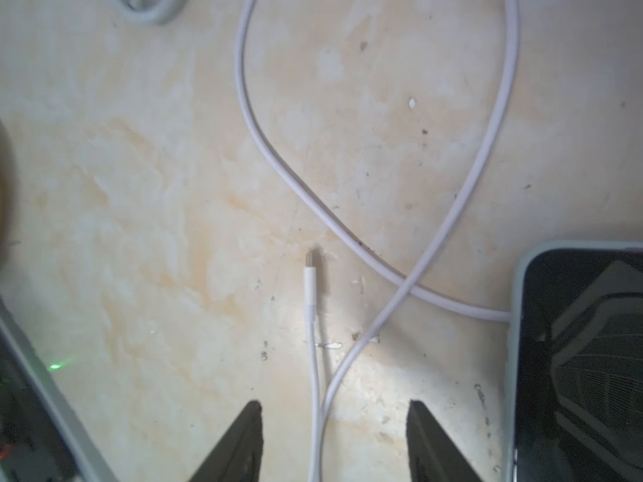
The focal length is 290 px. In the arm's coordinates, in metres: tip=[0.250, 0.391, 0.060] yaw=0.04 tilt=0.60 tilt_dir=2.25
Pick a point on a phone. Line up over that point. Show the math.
Phone: pixel (627, 368)
Spot straight below the gripper: (382, 358)
Offset right in the picture ≈ 0.085 m
Offset up in the picture ≈ 0.013 m, ignoring height (the point only appears below the landing spot because of the viewpoint)
Picture right, in the arm's axes = (cos(yaw), sin(yaw)) = (cos(0.04), sin(0.04)) = (0.999, 0.040)
Picture up, in the arm's axes = (-sin(yaw), cos(yaw)) = (-0.040, 0.999)
Move = offset right × picture right + offset up × picture up = 0.085 × (0.999, 0.040) + 0.013 × (-0.040, 0.999) = (0.084, 0.016) m
Goal = tip + move = (0.250, 0.391) + (0.084, 0.016) = (0.334, 0.407) m
Length of the move = √(0.084² + 0.016²) = 0.086 m
Lined up already (within 0.02 m)? 0.086 ≥ 0.02, so no
